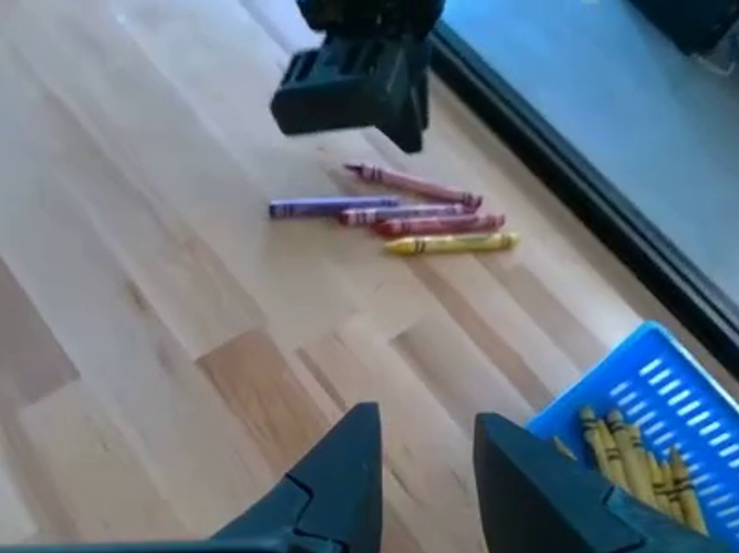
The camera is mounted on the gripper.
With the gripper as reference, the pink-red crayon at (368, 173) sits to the left.
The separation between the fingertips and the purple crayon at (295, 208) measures 25.5 cm.
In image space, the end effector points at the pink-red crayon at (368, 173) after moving up.
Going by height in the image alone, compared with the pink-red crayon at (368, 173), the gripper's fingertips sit lower.
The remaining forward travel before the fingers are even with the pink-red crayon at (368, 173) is 28.6 cm.
